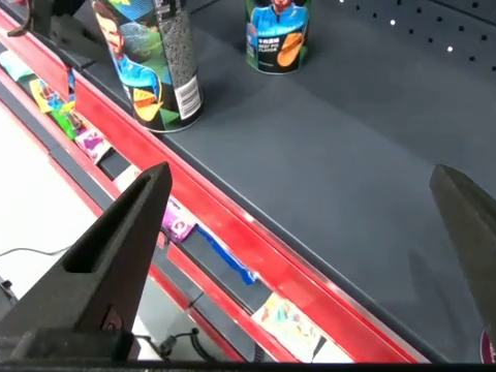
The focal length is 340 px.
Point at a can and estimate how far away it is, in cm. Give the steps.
Position in the image: (278, 17)
Edge pixels: (247, 37), (307, 37)
Apparent span = 307 - 247 = 60 px
Physical span ≈ 5.9 cm
Depth = focal length × physical span / apparent span = 340 × 5.9 / 60 = 33.4 cm
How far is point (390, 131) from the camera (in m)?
0.316
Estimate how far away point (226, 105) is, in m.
0.330
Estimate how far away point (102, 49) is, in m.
0.365
